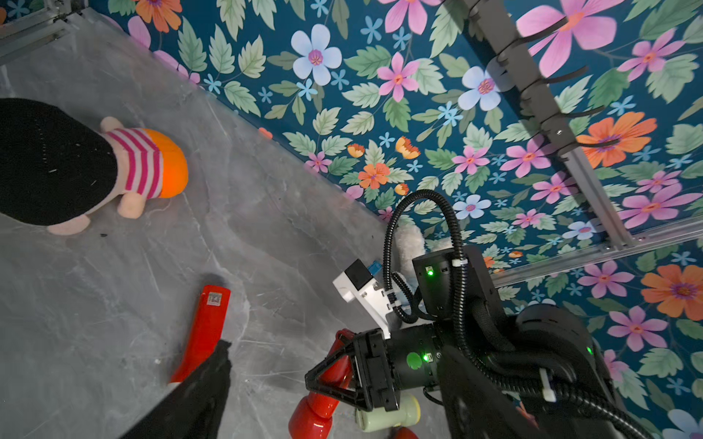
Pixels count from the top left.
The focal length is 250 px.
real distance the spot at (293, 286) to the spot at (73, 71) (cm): 42.5
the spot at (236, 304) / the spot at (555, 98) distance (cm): 58.7
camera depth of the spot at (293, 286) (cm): 42.6
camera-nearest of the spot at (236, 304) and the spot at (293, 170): spot at (236, 304)
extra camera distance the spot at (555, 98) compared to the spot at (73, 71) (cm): 6.3
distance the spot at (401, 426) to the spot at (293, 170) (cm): 50.9
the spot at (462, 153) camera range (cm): 53.7
